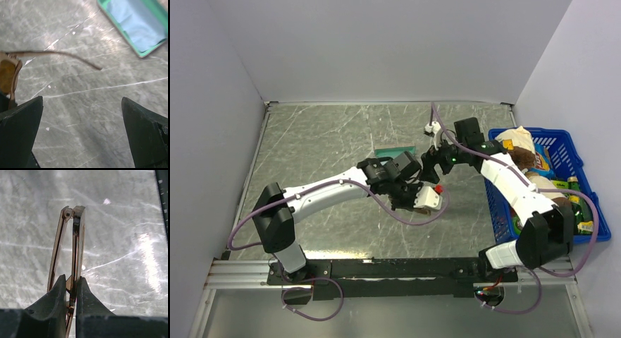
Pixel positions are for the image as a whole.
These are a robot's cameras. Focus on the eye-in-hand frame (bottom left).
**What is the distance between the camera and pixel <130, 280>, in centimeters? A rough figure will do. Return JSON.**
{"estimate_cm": 28}

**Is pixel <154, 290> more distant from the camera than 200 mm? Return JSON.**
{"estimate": true}

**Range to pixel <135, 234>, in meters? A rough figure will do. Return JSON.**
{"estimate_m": 0.27}

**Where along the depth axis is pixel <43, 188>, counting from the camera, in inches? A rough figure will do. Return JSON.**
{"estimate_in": 10}

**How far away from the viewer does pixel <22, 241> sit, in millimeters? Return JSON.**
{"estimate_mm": 282}

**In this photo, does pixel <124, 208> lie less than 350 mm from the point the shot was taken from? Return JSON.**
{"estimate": true}

